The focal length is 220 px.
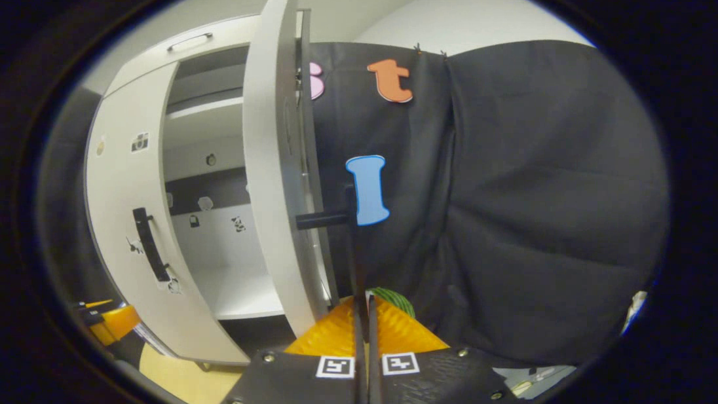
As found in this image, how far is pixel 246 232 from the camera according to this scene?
13.48 inches

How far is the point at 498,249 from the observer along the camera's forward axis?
0.453m

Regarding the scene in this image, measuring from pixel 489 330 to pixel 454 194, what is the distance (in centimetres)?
50.4

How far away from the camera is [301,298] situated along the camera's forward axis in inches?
4.47

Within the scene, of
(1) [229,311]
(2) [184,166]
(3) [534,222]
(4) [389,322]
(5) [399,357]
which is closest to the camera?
(5) [399,357]

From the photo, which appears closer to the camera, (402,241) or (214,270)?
(214,270)

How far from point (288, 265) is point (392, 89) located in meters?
0.583

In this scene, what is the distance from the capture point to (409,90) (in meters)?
0.524

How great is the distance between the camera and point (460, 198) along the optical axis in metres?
0.563

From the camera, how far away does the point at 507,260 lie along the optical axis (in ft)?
1.392

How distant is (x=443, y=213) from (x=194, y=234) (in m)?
0.632

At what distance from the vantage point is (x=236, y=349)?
194 millimetres

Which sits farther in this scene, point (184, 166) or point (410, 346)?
point (184, 166)

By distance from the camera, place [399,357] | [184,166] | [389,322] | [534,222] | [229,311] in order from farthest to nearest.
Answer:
1. [534,222]
2. [184,166]
3. [229,311]
4. [389,322]
5. [399,357]

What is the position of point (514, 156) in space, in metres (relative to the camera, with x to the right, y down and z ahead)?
(0.383, -0.134, 0.406)

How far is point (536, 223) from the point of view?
35.7cm

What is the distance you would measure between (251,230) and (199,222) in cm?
10.6

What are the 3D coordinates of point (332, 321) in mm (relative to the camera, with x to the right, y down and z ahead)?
(-16, 80, 105)

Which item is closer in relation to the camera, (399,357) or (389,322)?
(399,357)

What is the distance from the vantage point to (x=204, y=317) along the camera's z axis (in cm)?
17.0

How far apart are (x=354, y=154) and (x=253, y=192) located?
1.395ft

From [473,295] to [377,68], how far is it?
32.40 inches

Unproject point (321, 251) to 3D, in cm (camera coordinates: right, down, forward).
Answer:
(-3.9, 6.0, 21.5)
